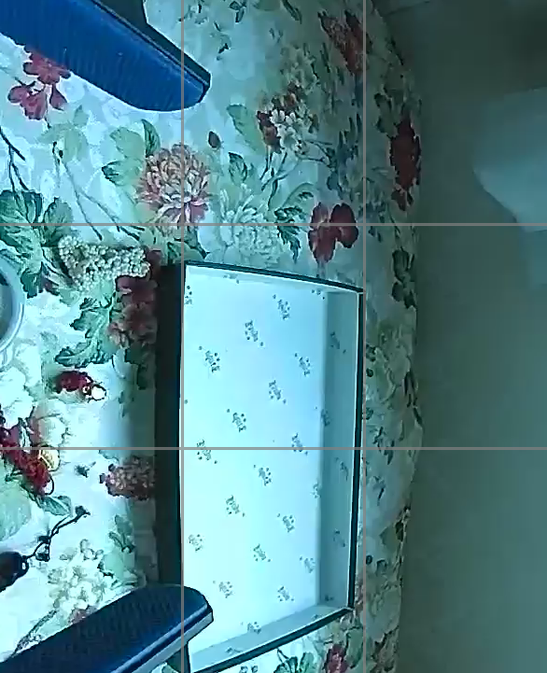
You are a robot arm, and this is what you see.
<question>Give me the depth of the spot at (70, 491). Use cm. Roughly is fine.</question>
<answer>38 centimetres</answer>
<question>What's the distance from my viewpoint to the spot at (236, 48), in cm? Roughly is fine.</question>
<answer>47 centimetres</answer>
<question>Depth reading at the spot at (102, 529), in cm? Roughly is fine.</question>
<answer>40 centimetres</answer>
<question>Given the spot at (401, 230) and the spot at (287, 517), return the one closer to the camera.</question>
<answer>the spot at (287, 517)</answer>
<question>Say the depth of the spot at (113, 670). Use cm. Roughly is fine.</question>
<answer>8 centimetres</answer>
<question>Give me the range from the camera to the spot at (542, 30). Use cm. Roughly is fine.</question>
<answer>56 centimetres</answer>
